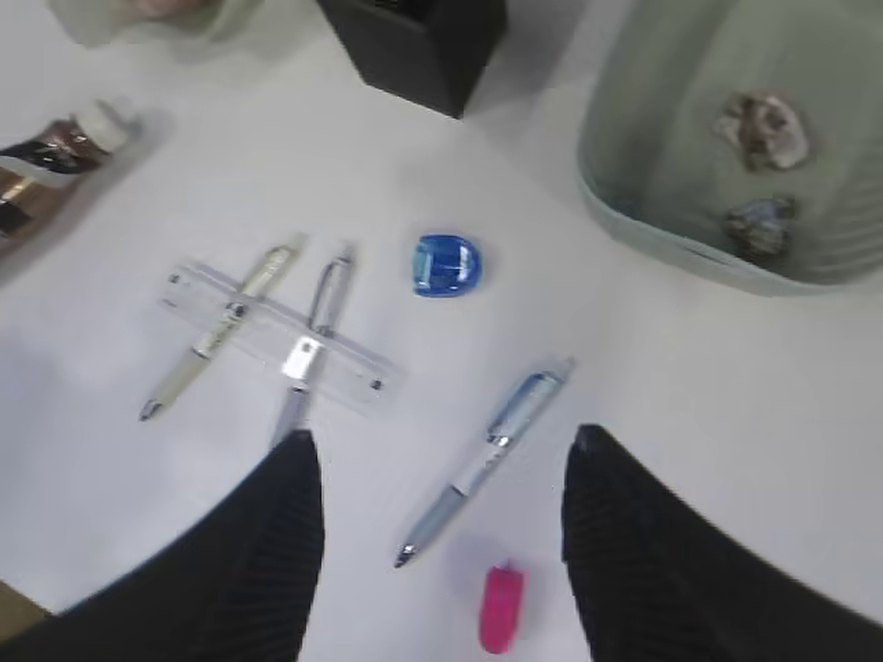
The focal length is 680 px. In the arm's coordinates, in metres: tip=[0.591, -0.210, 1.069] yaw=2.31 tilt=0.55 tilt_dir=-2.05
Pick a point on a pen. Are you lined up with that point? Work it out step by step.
Pen: at (541, 386)
Spot straight below the gripper: (528, 388)
Offset right in the image ≈ 0.006 m
Offset up in the image ≈ 0.001 m
Image right, in the arm's axes = (cos(yaw), sin(yaw)) = (cos(2.31), sin(2.31)) = (-0.674, 0.739)
Image up, in the arm's axes = (-sin(yaw), cos(yaw)) = (-0.739, -0.674)
Move = offset right * image right + offset up * image up = 0.006 * (-0.674, 0.739) + 0.001 * (-0.739, -0.674) = (-0.005, 0.004) m
Goal = tip + move = (0.591, -0.210) + (-0.005, 0.004) = (0.586, -0.206) m
Length of the move = sqrt((-0.005)^2 + 0.004^2) = 0.006 m
Lined up (within 0.02 m)? 0.006 < 0.02, so yes
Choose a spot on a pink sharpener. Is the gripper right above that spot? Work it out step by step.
Pink sharpener: at (504, 586)
Spot straight below the gripper: (528, 388)
Offset right in the image ≈ -0.014 m
Offset up in the image ≈ -0.100 m
Image right, in the arm's axes = (cos(yaw), sin(yaw)) = (cos(2.31), sin(2.31)) = (-0.674, 0.739)
Image up, in the arm's axes = (-sin(yaw), cos(yaw)) = (-0.739, -0.674)
Move = offset right * image right + offset up * image up = -0.014 * (-0.674, 0.739) + (-0.100) * (-0.739, -0.674) = (0.083, 0.057) m
Goal = tip + move = (0.591, -0.210) + (0.083, 0.057) = (0.674, -0.153) m
Length of the move = sqrt(0.083^2 + 0.057^2) = 0.101 m
Lined up (within 0.02 m)? 0.101 >= 0.02, so no
